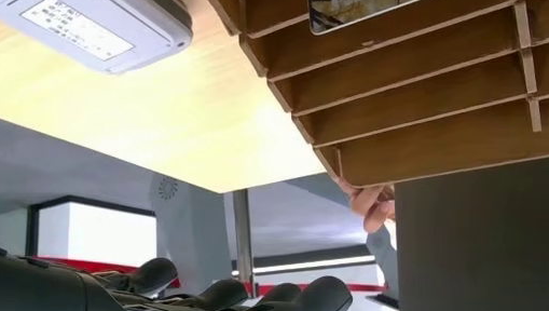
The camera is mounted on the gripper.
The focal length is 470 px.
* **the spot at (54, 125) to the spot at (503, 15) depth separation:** 28 centimetres.
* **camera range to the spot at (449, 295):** 29 centimetres.
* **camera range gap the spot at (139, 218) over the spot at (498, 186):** 371 centimetres.
